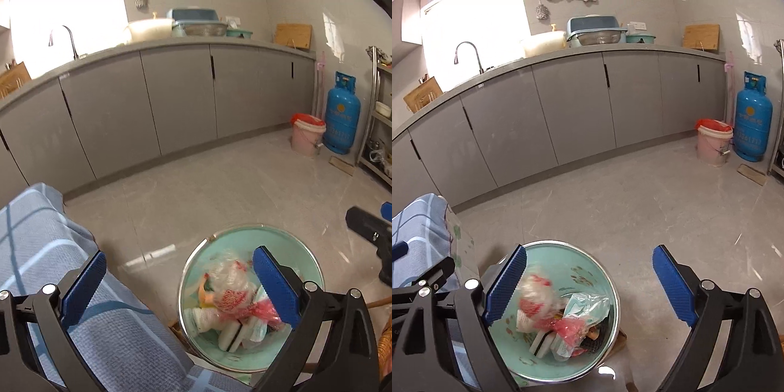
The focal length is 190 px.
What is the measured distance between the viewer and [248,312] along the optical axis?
0.246 metres

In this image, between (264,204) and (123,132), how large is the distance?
0.829m

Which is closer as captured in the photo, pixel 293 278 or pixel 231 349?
pixel 293 278

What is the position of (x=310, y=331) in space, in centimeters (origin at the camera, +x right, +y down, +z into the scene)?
(4.1, 4.6, 4.2)

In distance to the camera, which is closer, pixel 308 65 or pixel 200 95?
pixel 200 95

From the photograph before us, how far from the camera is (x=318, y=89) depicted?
1.286 m

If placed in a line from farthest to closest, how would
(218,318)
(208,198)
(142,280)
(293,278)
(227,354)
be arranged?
(208,198), (142,280), (218,318), (227,354), (293,278)

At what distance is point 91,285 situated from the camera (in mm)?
81

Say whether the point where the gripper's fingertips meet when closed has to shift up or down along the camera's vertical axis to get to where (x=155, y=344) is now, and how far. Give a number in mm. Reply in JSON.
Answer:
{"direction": "down", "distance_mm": 86}

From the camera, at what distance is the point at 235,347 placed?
0.749 feet

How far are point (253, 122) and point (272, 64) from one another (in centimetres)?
50.9

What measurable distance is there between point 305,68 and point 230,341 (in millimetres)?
1941

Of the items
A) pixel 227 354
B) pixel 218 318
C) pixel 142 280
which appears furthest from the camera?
pixel 142 280

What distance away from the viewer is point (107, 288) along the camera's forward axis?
15.4 cm

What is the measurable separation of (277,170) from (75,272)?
3.837 feet

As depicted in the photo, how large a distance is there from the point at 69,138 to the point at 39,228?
824 mm

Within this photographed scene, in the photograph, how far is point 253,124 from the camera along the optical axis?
4.313 feet

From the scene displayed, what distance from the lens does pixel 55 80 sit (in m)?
0.567

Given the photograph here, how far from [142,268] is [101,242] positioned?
258 mm

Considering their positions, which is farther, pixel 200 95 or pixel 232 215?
pixel 200 95

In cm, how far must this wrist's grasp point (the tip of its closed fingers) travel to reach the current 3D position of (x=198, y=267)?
14.9

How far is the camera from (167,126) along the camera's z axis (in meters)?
1.025

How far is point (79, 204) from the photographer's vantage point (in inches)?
37.80

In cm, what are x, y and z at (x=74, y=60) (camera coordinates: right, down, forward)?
(-55.1, -64.7, 55.5)

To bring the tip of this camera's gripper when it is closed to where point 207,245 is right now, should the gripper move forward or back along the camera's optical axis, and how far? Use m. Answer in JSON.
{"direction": "forward", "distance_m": 0.135}

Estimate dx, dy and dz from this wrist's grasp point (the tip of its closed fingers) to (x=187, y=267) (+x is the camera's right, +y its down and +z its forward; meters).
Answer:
(0.003, 0.062, 0.111)

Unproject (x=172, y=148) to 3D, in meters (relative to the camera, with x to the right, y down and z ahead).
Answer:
(-0.143, -0.294, 1.134)
